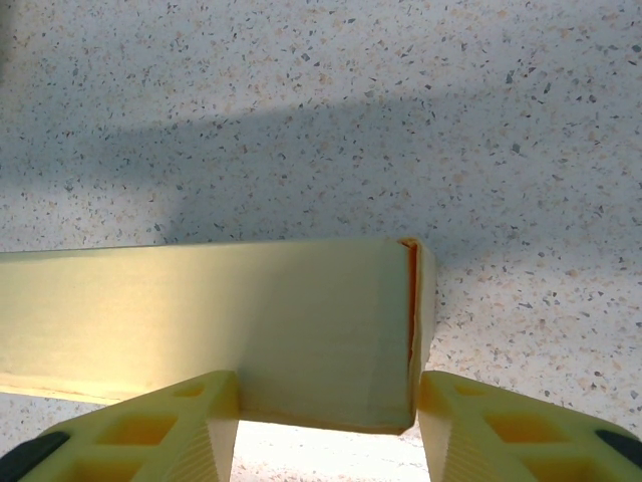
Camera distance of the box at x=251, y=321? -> 9.2 cm
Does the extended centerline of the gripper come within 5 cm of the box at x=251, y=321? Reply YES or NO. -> YES
